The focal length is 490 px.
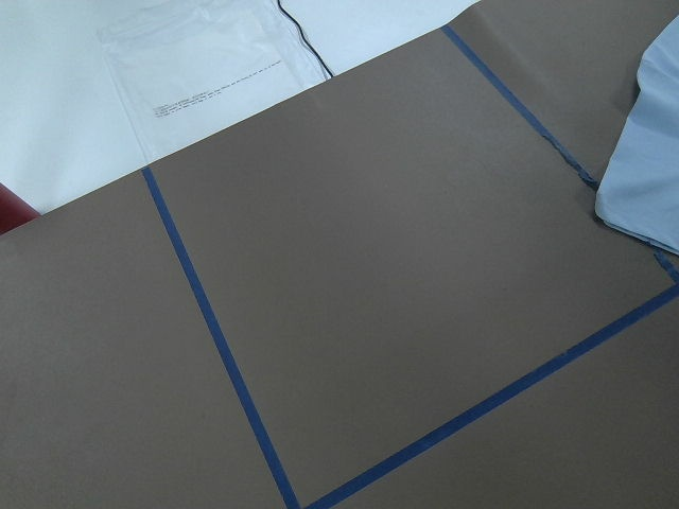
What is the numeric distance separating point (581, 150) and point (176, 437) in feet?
1.622

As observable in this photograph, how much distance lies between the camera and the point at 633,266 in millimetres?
467

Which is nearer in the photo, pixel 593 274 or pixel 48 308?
pixel 593 274

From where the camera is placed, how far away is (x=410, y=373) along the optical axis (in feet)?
1.454

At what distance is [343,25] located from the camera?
0.779m

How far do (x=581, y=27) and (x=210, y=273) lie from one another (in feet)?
1.727

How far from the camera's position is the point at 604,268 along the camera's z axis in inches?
18.44

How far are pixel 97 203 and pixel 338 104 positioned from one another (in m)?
0.296

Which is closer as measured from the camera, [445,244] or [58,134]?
[445,244]

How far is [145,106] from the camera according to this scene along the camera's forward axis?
0.740 m

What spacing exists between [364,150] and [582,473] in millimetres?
372

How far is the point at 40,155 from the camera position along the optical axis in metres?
0.723

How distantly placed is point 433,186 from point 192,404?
32.1cm

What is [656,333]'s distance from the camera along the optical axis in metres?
0.439

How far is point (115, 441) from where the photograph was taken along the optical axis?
17.33 inches

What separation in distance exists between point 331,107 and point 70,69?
0.488 metres

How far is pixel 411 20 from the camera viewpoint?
773mm

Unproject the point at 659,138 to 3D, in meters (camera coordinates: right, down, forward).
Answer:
(0.340, -0.127, 0.523)

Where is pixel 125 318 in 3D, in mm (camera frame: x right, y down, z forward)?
(-212, 61, 489)

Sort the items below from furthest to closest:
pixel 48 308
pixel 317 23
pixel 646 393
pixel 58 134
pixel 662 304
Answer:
pixel 317 23
pixel 58 134
pixel 48 308
pixel 662 304
pixel 646 393

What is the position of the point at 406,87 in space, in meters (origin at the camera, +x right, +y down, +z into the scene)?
(0.079, -0.200, 0.580)

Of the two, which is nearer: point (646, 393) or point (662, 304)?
point (646, 393)

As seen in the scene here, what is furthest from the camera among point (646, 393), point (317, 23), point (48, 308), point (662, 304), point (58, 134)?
point (317, 23)
